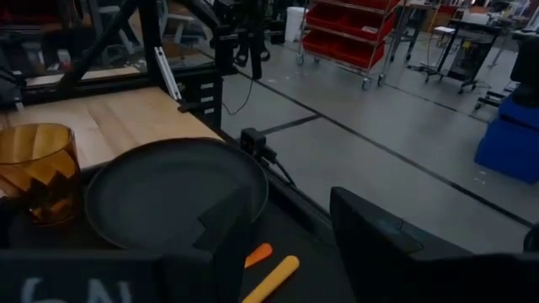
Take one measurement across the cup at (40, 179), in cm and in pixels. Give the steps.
Physical size: about 13.0 cm
Edge pixels: (40, 124), (40, 225)
Size in pixels = 225 - 124 = 101 px
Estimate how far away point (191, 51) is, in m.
3.048
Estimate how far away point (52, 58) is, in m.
2.079
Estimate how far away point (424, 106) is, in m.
3.033
